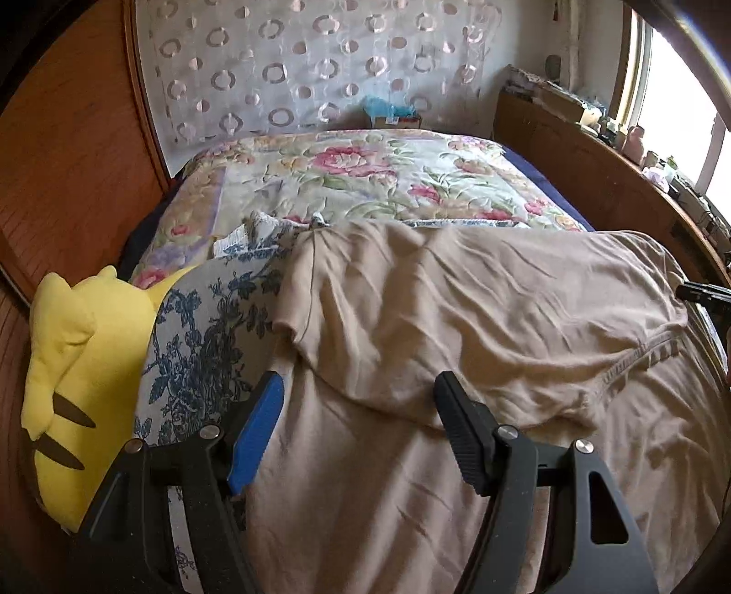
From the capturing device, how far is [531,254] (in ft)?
0.572

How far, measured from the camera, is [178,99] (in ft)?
3.605

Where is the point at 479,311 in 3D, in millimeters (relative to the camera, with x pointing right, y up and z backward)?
(64, -2, -138)

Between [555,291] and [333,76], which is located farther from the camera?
[333,76]

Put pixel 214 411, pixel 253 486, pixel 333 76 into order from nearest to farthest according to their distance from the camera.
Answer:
pixel 253 486, pixel 214 411, pixel 333 76

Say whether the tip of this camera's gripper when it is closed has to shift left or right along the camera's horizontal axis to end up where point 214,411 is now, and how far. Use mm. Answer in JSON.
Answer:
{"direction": "left", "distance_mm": 69}

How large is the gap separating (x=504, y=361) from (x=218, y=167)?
3.277ft

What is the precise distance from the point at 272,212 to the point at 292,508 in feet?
2.150

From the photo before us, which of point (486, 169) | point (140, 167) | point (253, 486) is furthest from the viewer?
point (486, 169)

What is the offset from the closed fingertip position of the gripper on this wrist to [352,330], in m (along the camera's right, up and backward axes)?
(-0.002, 0.025, 0.000)

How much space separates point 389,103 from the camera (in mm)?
1414

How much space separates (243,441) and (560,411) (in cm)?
13.6

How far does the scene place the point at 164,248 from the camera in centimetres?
48.4

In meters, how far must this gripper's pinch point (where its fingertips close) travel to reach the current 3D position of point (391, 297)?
0.045

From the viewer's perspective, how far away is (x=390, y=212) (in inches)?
25.22

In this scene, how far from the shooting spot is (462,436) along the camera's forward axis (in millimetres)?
78

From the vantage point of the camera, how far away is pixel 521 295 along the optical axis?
14.9 cm

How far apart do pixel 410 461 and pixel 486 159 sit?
1.189m

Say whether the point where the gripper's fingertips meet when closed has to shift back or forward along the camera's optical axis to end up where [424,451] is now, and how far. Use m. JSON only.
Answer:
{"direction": "back", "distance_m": 0.029}

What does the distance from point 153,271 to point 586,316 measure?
62.5 centimetres

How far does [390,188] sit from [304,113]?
118.6 centimetres

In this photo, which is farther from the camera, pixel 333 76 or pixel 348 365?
pixel 333 76

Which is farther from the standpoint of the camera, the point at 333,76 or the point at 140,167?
the point at 333,76

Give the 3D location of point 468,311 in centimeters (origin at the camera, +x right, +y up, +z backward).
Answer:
(5.7, -0.2, -13.8)

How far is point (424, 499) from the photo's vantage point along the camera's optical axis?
0.091m

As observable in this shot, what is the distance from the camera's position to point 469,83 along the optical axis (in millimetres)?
1342

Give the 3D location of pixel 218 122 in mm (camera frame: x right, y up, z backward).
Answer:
(-858, 1148, -1312)
